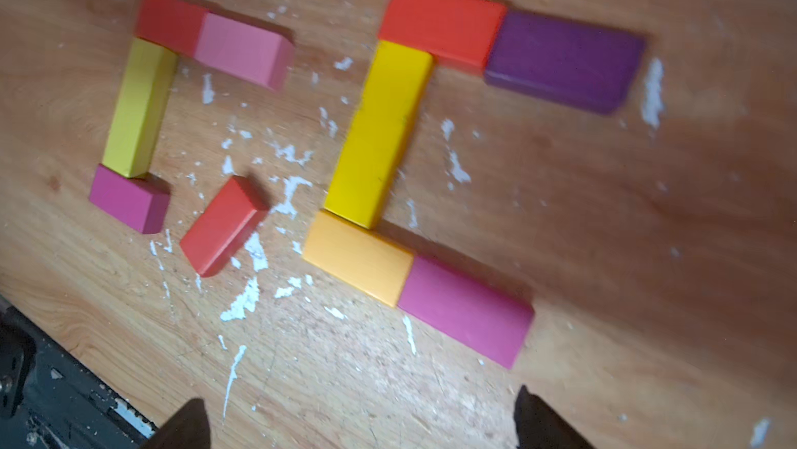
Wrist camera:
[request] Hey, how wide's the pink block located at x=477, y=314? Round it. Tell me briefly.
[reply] About 3 centimeters.
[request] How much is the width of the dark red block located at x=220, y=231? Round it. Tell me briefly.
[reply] Best guess: 3 centimeters.
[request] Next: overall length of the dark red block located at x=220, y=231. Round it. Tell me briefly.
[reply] Best guess, 6 centimeters.
